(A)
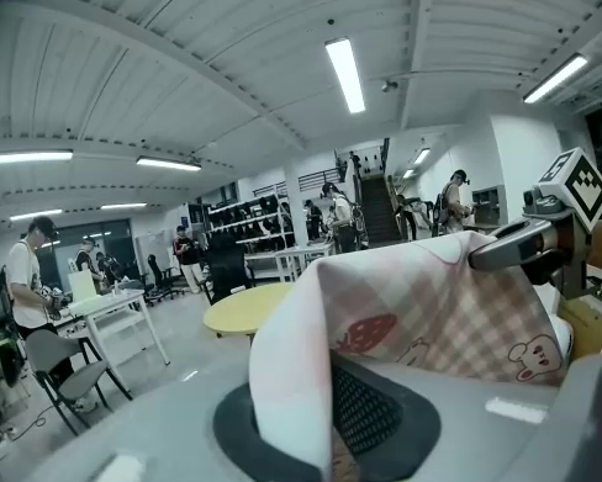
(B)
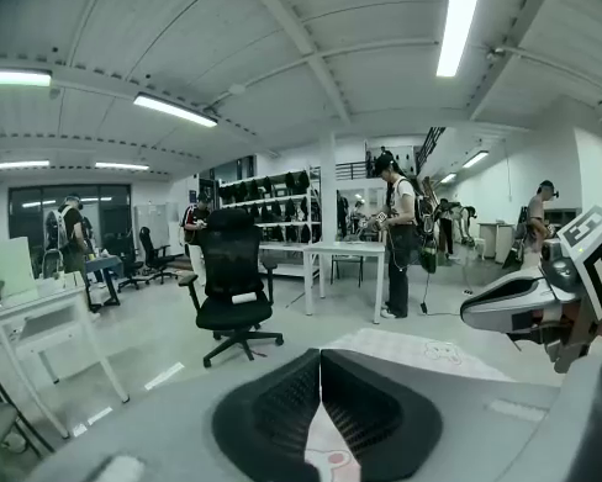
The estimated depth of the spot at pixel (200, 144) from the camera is 12.0 ft.
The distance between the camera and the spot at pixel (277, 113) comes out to 9.3 ft.
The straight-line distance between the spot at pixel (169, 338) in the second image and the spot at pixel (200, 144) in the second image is 12.5 ft.
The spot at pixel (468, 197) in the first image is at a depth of 9.8 ft.
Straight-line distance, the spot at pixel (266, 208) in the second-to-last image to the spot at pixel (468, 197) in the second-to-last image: 13.7 ft.
